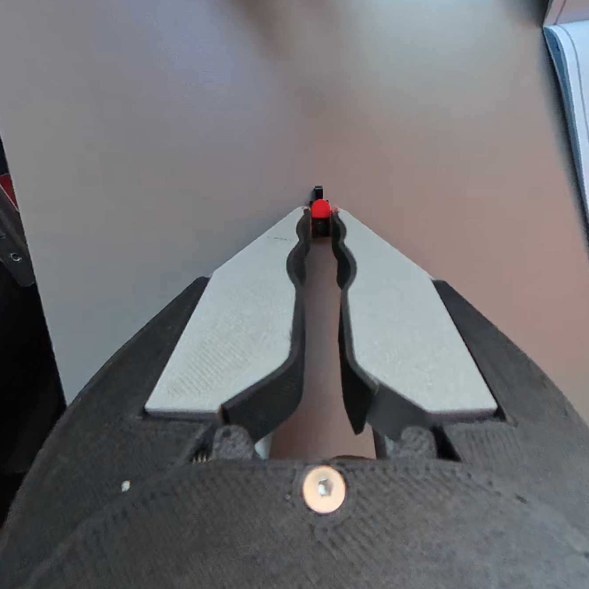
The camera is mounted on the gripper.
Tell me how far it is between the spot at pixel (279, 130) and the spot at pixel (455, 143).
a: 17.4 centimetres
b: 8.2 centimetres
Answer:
b
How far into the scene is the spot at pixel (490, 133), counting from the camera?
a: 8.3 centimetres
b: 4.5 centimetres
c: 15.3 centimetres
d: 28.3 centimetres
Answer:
c
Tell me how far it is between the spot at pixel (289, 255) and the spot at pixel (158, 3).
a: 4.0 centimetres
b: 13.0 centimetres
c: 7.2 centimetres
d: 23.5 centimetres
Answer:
b
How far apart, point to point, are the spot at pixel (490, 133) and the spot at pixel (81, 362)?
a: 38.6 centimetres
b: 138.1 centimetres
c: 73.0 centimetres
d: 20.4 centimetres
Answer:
d
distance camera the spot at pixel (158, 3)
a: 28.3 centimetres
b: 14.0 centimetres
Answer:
b
